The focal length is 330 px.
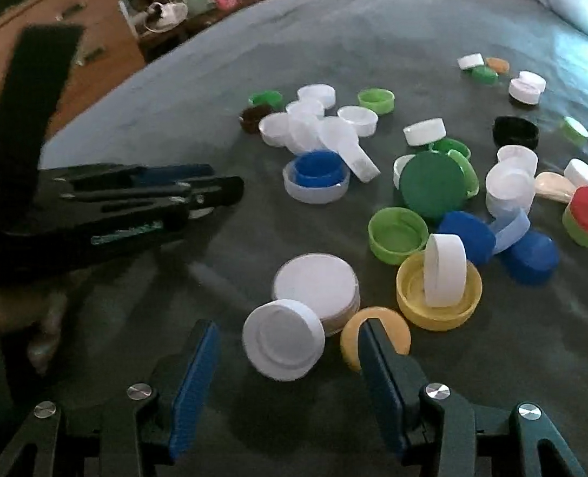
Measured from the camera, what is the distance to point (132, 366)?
0.146m

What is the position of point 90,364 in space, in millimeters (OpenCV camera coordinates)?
(-113, 70, 150)

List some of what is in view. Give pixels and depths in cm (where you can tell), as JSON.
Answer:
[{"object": "yellow cap", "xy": [391, 328]}, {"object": "white ribbed cap", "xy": [284, 346], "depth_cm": 11.9}]

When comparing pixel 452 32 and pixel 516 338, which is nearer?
pixel 516 338

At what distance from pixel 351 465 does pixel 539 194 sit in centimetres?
18.9

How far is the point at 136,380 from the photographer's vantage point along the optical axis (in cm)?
14.1

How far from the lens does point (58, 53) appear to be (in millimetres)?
84

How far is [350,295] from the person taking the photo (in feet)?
0.452

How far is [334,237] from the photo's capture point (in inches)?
6.98

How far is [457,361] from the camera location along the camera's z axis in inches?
4.83

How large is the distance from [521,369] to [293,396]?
103 mm

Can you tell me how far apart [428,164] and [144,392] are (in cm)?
16.9

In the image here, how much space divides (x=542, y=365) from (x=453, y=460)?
10.5 centimetres

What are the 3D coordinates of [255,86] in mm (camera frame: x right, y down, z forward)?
(-40, -159, 321)

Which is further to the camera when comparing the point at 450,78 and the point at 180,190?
the point at 450,78

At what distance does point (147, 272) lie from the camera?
183 mm

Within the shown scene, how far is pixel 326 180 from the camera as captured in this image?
0.190m

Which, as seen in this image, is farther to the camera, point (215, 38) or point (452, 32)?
point (215, 38)
